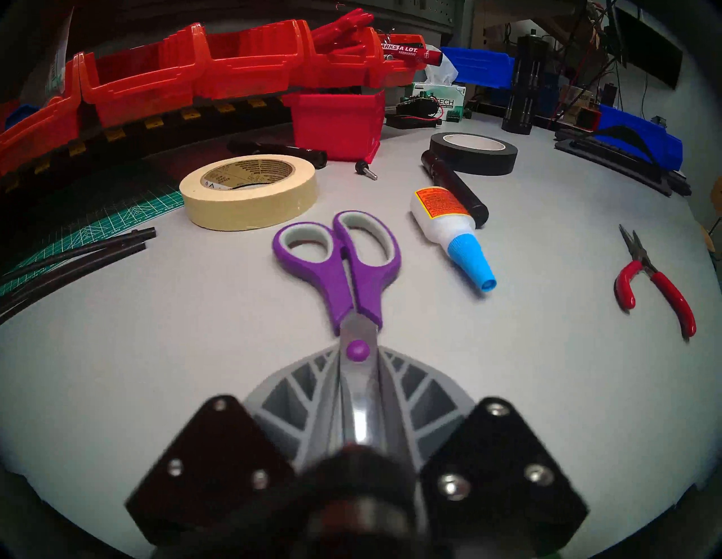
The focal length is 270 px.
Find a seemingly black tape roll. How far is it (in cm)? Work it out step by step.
Pixel: (472, 154)
Edge pixels: (429, 147), (515, 160)
Size in the image = √((515 − 429)² + (160 − 147)²) = 87 px
Physical size ≈ 10.4 cm
Distance from the camera = focal length × physical size ÷ size in the image = 270 × 10.4 ÷ 87 = 32.3 cm
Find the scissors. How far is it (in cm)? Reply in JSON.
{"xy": [357, 325], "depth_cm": 12.7}
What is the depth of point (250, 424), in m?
0.07
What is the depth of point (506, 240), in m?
0.20
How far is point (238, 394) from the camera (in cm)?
10.5
